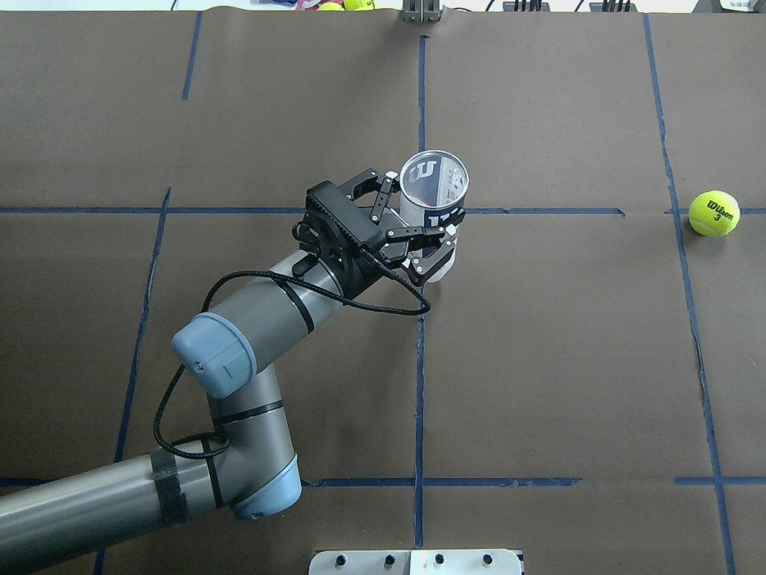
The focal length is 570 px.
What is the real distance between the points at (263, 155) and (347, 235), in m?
0.489
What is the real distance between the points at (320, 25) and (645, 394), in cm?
82.4
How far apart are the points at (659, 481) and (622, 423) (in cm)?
8.5
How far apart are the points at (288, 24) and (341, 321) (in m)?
0.565
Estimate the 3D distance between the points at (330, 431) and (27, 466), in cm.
39.8
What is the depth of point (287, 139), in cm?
93.9
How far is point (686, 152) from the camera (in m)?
0.936
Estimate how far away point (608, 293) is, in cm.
85.4
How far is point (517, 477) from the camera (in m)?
0.760
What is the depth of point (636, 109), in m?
0.969
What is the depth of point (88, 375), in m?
0.801
